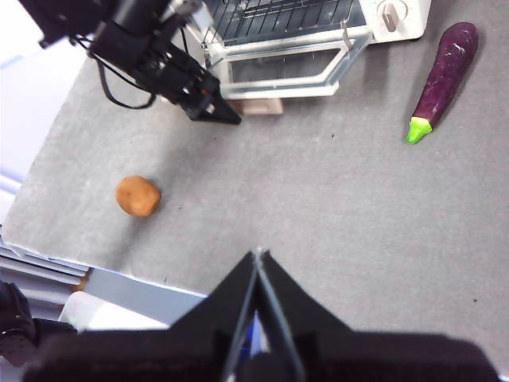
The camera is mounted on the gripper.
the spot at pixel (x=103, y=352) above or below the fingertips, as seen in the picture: below
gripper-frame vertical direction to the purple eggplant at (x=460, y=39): up
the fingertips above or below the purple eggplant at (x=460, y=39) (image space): below
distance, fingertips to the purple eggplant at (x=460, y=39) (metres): 0.44
